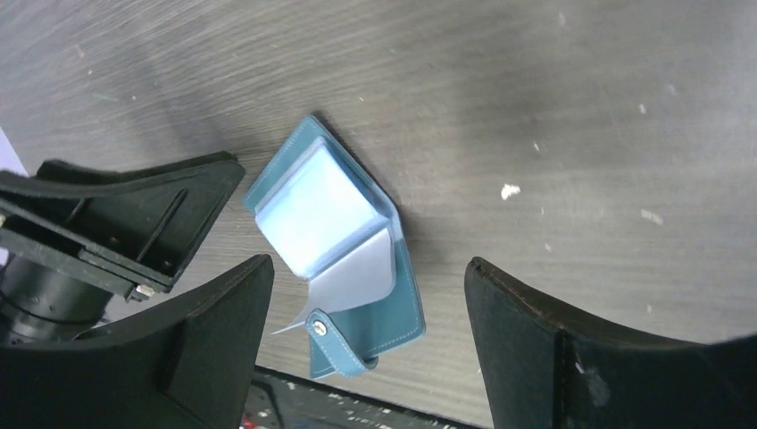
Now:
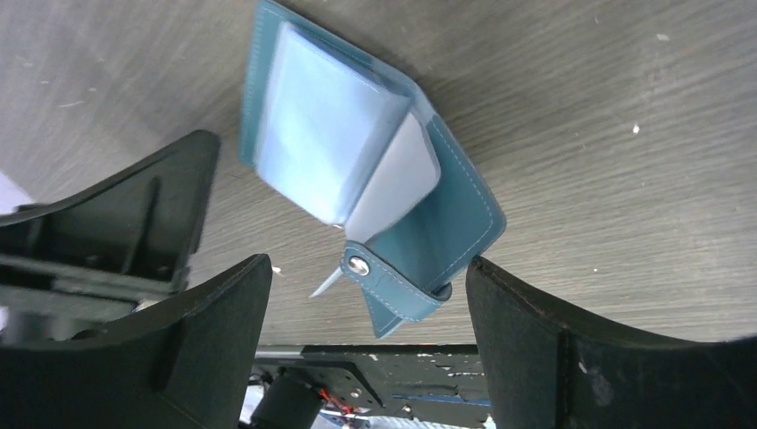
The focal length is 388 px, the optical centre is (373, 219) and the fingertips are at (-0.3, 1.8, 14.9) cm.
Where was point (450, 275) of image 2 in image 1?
[379, 351]
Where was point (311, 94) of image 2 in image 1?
[322, 189]
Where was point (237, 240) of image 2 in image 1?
[210, 255]
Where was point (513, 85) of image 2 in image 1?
[458, 236]
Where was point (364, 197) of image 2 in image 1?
[333, 268]
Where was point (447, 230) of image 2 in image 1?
[386, 319]
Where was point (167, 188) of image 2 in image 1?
[190, 199]
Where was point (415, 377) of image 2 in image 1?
[321, 412]
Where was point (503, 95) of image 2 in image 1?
[451, 239]
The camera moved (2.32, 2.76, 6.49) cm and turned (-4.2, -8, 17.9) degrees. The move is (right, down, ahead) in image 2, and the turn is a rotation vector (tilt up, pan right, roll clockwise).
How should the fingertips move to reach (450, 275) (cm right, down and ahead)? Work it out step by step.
In image 1: (379, 351)
Lens distortion: small
Corrected for the turn = (379, 351) rotated by (4.2, 8, -17.9) degrees = (468, 306)
Disparity in y = 306 − 275 = 31 px
Pixels from centre = 306 − 219 = 87 px
Depth = (focal length × move down − pixels from centre × move ahead) / disparity = (388 × 2.76 − 87 × 6.49) / 31 = (1070.88 − 564.63) / 31 = 506.25 / 31 = 16.3 cm
Right of the camera = (x − centre x) × depth / focal length = (450 − 373) × 16.3 / 388 = 3.2 cm
Down from the camera = (y − centre y) × depth / focal length = (275 − 219) × 16.3 / 388 = 2.4 cm
From the fingertips = (right, down, depth) − fingertips = (3.2, 2.4, 16.3) − (-0.3, 1.8, 14.9) = (3.5, 0.6, 1.4) cm
Between the fingers? maybe
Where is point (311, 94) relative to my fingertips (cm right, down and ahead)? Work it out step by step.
In image 1: (322, 189)
Lens distortion: small
Corrected for the turn = (322, 189) rotated by (4.2, 8, -17.9) degrees = (364, 170)
Disparity in y = 170 − 94 = 76 px
Pixels from centre = 170 − 219 = -49 px
Depth = (focal length × move down − pixels from centre × move ahead) / disparity = (388 × 2.76 − (-49) × 6.49) / 76 = (1070.88 − (-318.01)) / 76 = 1388.89 / 76 = 18.3 cm
Right of the camera = (x − centre x) × depth / focal length = (311 − 373) × 18.3 / 388 = -2.9 cm
Down from the camera = (y − centre y) × depth / focal length = (94 − 219) × 18.3 / 388 = -5.9 cm
From the fingertips = (right, down, depth) − fingertips = (-2.9, -5.9, 18.3) − (-0.3, 1.8, 14.9) = (-2.6, -7.7, 3.4) cm
Between the fingers? no
